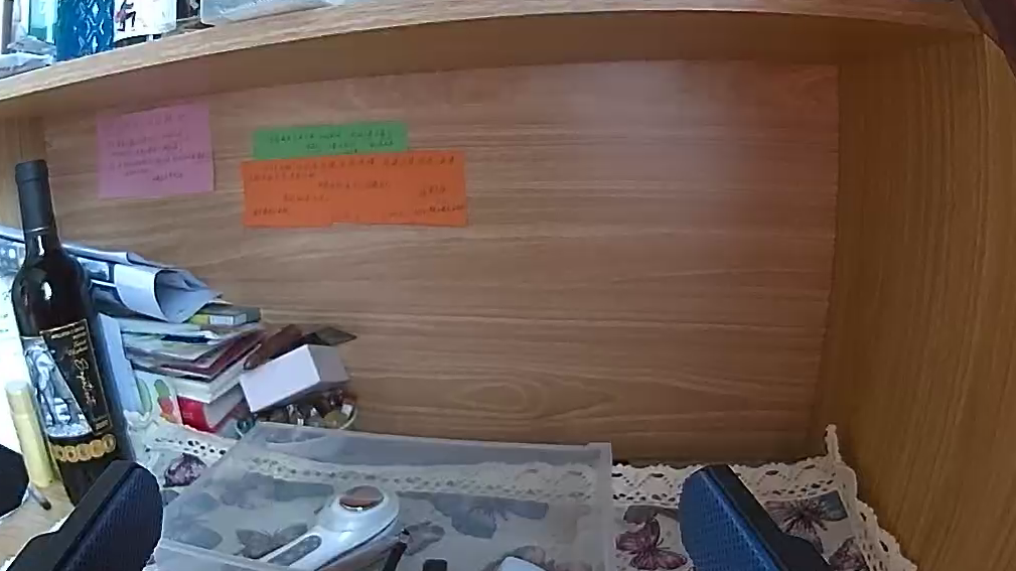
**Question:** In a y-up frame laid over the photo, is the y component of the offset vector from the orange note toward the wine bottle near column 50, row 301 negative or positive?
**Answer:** Negative

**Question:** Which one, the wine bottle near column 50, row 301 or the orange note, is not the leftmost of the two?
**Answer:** The orange note

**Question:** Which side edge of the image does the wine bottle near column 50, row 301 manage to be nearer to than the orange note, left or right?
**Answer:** Left

